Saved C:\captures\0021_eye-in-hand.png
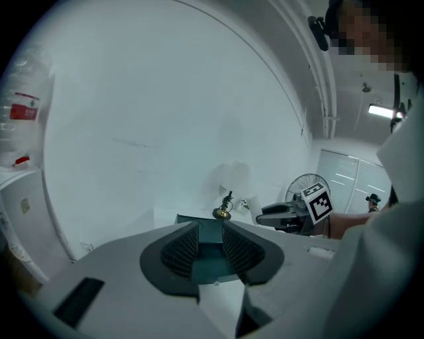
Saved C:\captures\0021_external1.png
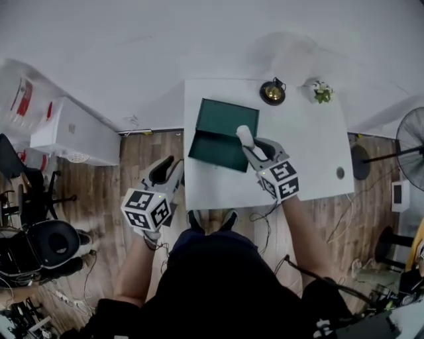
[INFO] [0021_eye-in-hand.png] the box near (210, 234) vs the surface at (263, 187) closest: the box near (210, 234)
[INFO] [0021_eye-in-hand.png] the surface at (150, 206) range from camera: 49 cm
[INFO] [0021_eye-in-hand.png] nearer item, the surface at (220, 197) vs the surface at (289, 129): the surface at (220, 197)
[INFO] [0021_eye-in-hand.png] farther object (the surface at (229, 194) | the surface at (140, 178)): the surface at (229, 194)
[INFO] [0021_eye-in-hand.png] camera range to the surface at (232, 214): 80 cm
